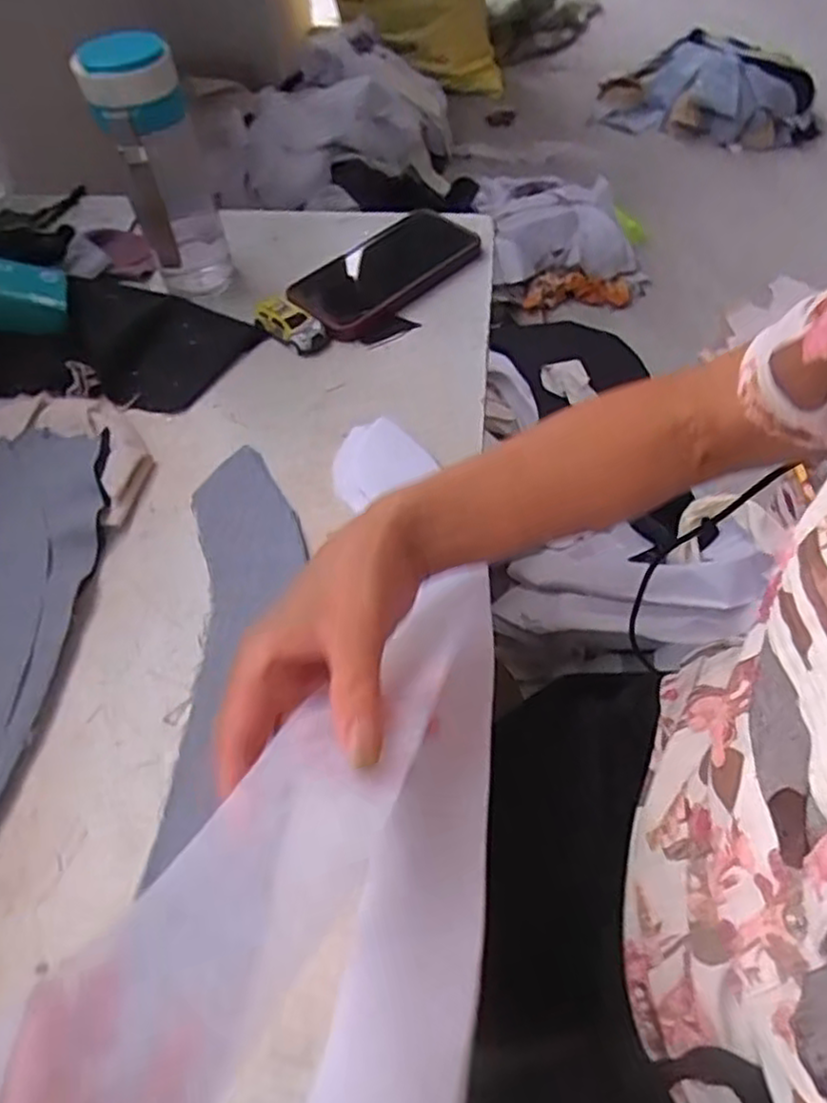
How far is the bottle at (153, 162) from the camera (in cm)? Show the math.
Endpoints: (109, 34), (222, 291)
Real size: about 21.7 cm
Size in pixels = sqrt((222 - 109)^2 + (291 - 34)^2) = 281 px
Focal length: about 730 px
Distance from the camera = focal length * real size / size in pixels = 730 * 21.7 / 281 = 56.4 cm
